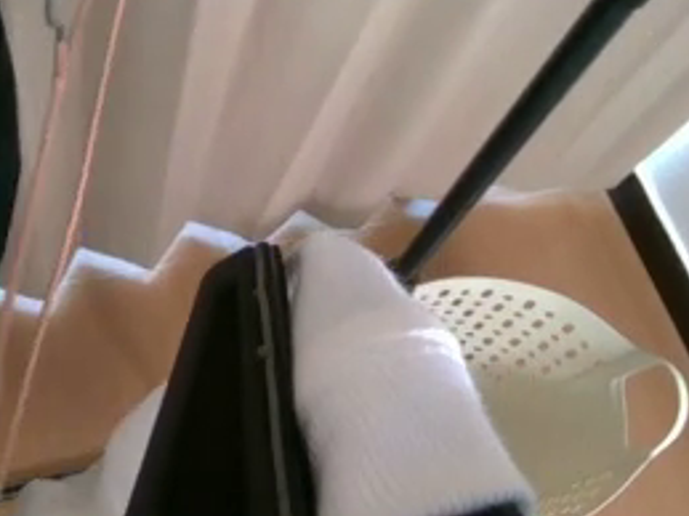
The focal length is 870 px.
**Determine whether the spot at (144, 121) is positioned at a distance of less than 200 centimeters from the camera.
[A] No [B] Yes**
B

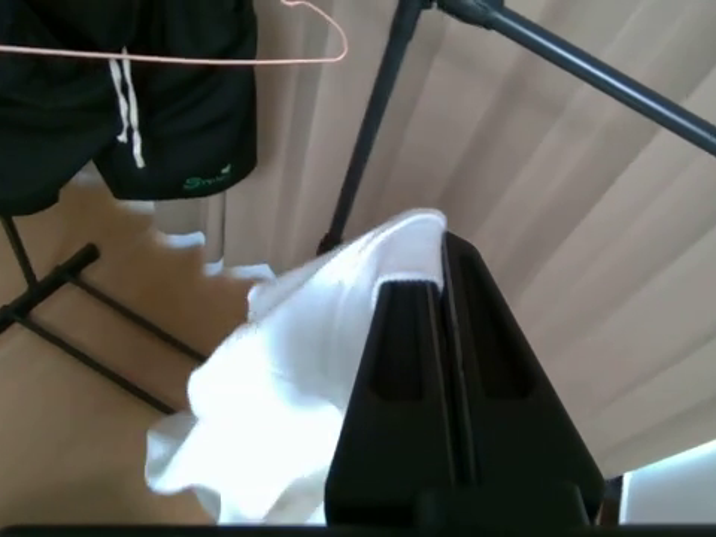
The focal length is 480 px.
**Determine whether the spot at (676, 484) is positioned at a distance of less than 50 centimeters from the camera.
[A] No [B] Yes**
A

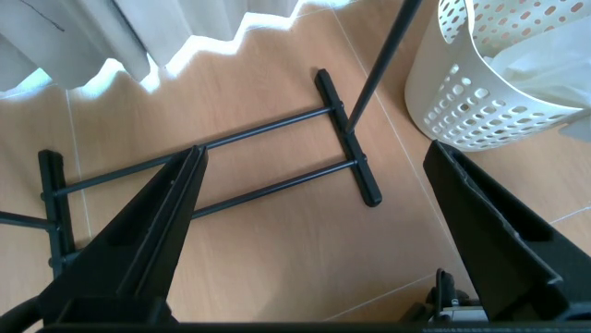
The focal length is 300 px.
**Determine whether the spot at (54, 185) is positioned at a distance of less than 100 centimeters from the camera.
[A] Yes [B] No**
A

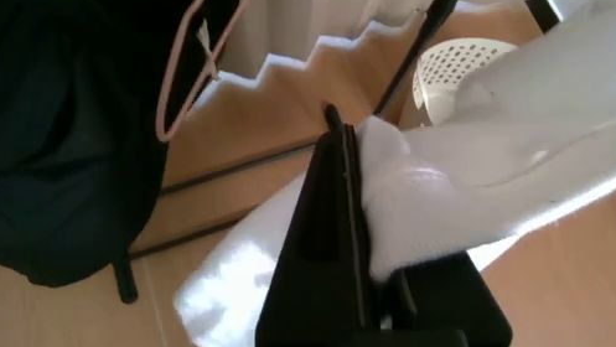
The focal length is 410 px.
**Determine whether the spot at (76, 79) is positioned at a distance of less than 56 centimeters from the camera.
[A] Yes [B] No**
A

